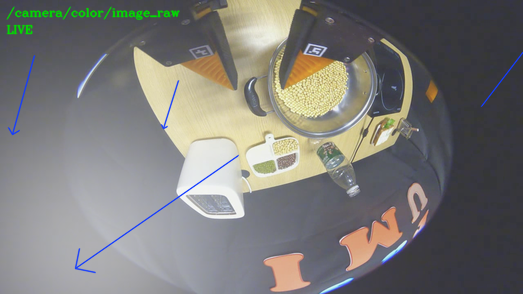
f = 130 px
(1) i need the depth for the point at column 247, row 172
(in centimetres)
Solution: 39.5 cm
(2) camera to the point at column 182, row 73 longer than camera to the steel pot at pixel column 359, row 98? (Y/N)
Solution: N
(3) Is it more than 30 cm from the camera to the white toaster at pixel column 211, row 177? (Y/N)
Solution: N
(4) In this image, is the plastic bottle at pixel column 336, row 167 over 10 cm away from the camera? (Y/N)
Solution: Y
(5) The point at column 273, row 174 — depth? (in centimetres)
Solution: 40.5 cm
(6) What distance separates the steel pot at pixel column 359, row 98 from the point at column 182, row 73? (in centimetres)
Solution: 37.9 cm
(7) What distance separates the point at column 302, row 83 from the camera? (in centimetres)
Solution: 22.6 cm
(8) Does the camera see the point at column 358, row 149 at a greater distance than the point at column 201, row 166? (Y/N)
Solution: Y
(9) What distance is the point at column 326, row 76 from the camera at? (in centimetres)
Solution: 21.6 cm
